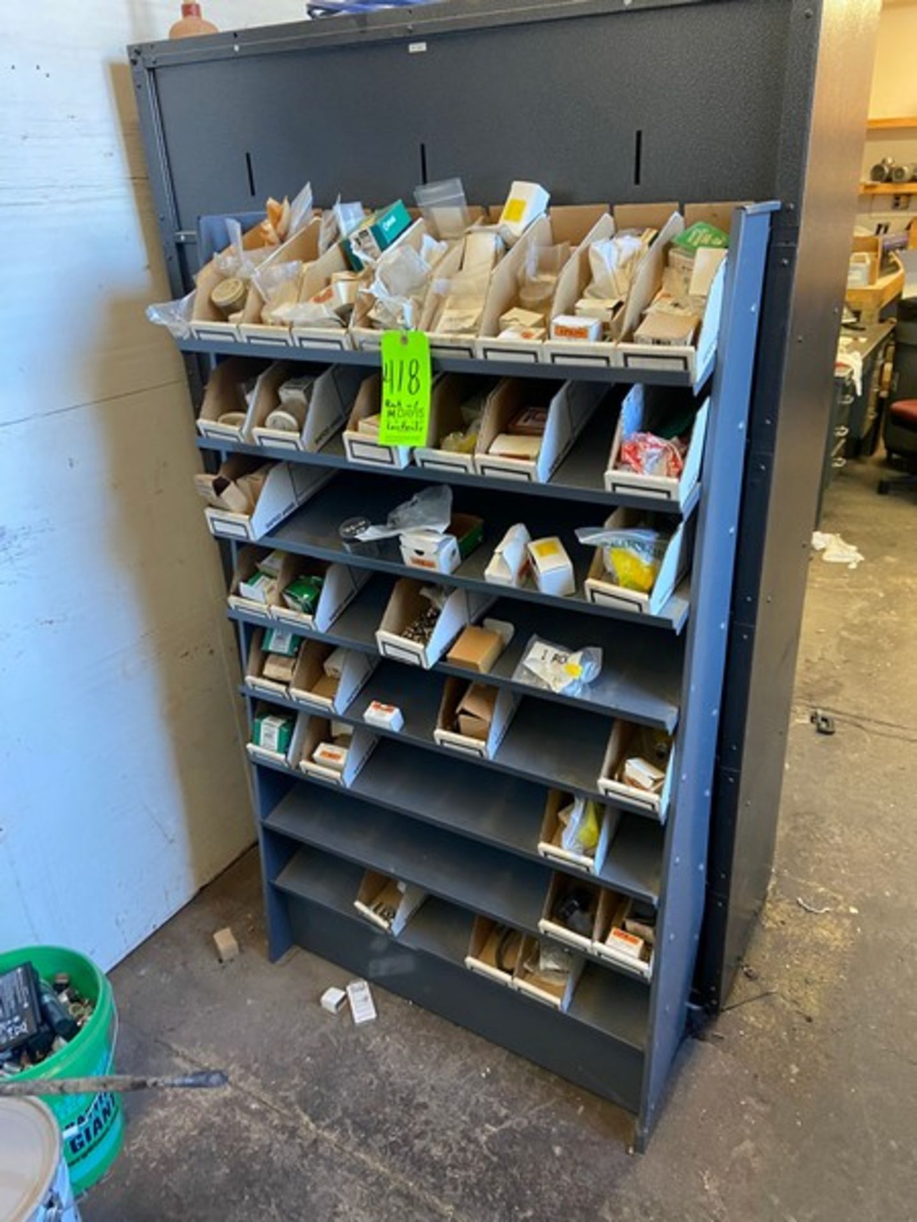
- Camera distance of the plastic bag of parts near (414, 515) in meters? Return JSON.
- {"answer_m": 1.60}
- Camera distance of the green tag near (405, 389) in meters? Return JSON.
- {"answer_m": 1.45}
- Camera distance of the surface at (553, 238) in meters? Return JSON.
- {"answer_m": 1.51}
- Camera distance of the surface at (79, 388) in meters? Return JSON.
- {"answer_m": 1.78}
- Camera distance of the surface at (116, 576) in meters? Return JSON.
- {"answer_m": 1.91}
